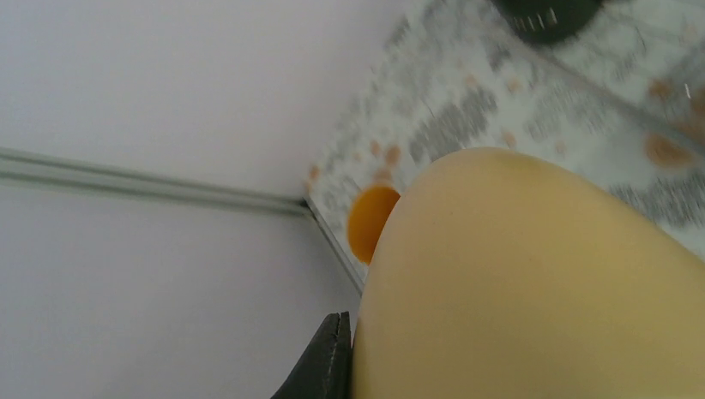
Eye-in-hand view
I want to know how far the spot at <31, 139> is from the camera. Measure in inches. Maybe 16.6 in.
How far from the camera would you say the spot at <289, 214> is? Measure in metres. It's roughly 0.679 m from the lens.
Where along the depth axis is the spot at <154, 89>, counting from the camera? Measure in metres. Close to 0.449 m.
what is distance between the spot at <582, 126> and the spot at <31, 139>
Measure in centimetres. ~59.2 cm
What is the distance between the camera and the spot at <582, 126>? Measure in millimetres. Approximately 354 mm.
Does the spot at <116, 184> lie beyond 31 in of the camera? no
